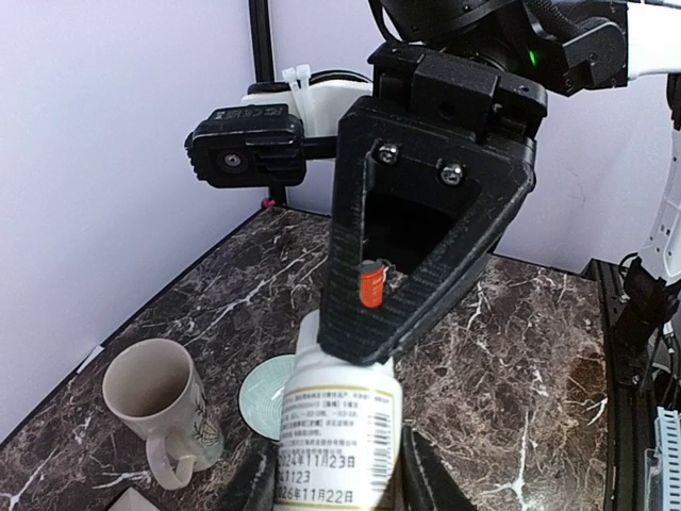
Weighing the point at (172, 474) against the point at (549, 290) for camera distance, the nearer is the point at (172, 474).
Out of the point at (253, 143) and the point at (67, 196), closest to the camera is the point at (253, 143).
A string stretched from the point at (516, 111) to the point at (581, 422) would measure 42.9 centimeters.
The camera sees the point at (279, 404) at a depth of 38.2 centimeters.
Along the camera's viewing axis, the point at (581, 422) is 34.7 centimeters out.
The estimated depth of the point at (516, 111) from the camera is 10.5 centimeters.
